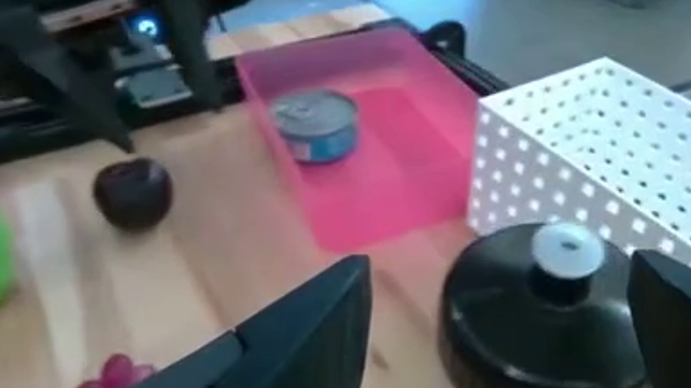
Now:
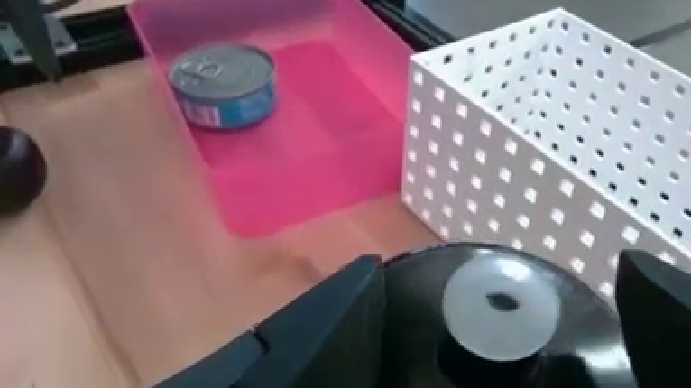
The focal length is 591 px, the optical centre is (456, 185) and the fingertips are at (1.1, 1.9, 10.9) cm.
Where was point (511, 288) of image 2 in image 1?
[575, 240]
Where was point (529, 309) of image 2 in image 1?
[585, 250]
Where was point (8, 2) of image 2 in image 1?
[189, 58]
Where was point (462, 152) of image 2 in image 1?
[522, 179]
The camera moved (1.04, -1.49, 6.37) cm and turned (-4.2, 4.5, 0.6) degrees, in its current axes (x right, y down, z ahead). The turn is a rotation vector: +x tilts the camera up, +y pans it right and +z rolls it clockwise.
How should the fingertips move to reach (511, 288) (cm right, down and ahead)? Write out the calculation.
In image 1: (575, 240)
Lens distortion: small
Corrected for the turn = (575, 240) rotated by (4.2, -4.5, -0.6) degrees = (527, 195)
Shift in y = 195 - 288 = -93 px
Pixels from centre = 195 - 185 = 10 px
Depth = (focal length × move down - pixels from centre × move ahead) / shift = (591 × (-1.49) - 10 × 6.37) / (-93) = (-880.59 - 63.7) / (-93) = -944.29 / (-93) = 10.2 cm
Right of the camera = (x - centre x) × depth / focal length = (511 - 456) × 10.2 / 591 = 0.9 cm
Down from the camera = (y - centre y) × depth / focal length = (288 - 185) × 10.2 / 591 = 1.8 cm
Offset = (right, down, depth) - fingertips = (0.9, 1.8, 10.2) - (1.1, 1.9, 10.9) = (-0.2, -0.1, -0.7) cm
Would the fingertips close on that exact spot? yes
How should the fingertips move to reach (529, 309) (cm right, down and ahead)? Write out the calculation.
In image 1: (585, 250)
Lens distortion: small
Corrected for the turn = (585, 250) rotated by (4.2, -4.5, -0.6) degrees = (537, 205)
Shift in y = 205 - 309 = -104 px
Pixels from centre = 205 - 185 = 20 px
Depth = (focal length × move down - pixels from centre × move ahead) / shift = (591 × (-1.49) - 20 × 6.37) / (-104) = (-880.59 - 127.4) / (-104) = -1007.99 / (-104) = 9.7 cm
Right of the camera = (x - centre x) × depth / focal length = (529 - 456) × 9.7 / 591 = 1.2 cm
Down from the camera = (y - centre y) × depth / focal length = (309 - 185) × 9.7 / 591 = 2.0 cm
Offset = (right, down, depth) - fingertips = (1.2, 2.0, 9.7) - (1.1, 1.9, 10.9) = (0.1, 0.1, -1.2) cm
Would the fingertips close on that exact spot? yes
